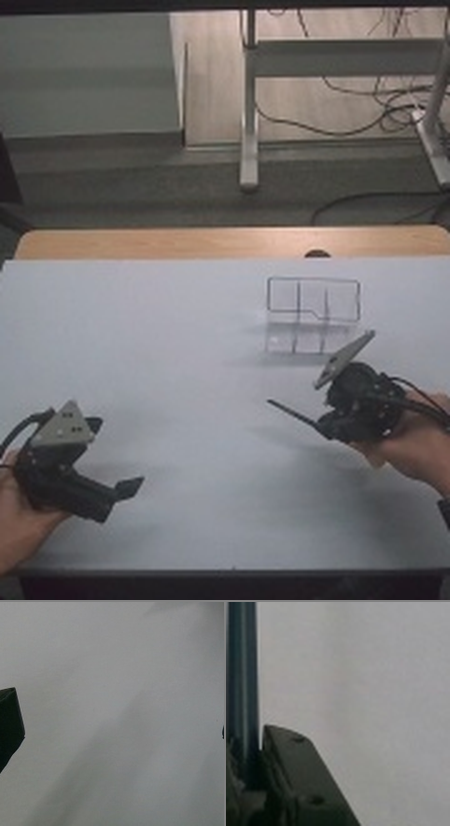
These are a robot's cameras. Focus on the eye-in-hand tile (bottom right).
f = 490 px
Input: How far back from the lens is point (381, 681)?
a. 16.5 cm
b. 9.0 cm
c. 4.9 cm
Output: a. 16.5 cm
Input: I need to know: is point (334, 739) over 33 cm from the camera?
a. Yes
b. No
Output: b. No
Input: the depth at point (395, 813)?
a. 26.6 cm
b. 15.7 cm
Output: b. 15.7 cm
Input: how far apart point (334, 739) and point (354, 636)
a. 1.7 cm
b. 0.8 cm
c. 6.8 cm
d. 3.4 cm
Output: d. 3.4 cm
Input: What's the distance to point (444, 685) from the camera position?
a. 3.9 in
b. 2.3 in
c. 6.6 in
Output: c. 6.6 in
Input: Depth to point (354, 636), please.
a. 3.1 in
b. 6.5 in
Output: b. 6.5 in
